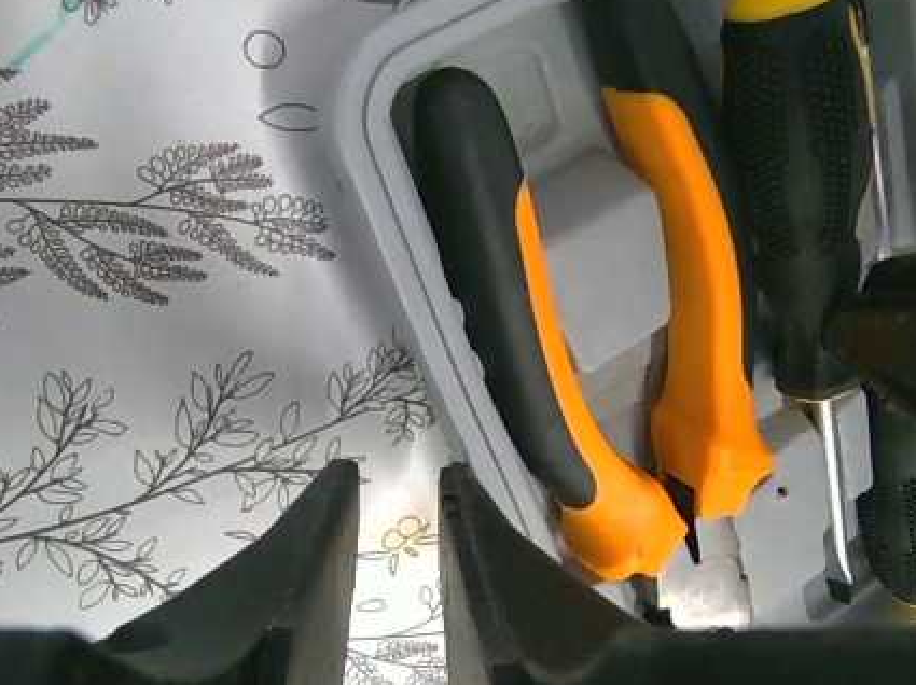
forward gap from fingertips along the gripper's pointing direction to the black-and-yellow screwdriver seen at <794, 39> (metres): 0.046
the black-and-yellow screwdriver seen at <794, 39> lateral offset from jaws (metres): 0.065 to the right
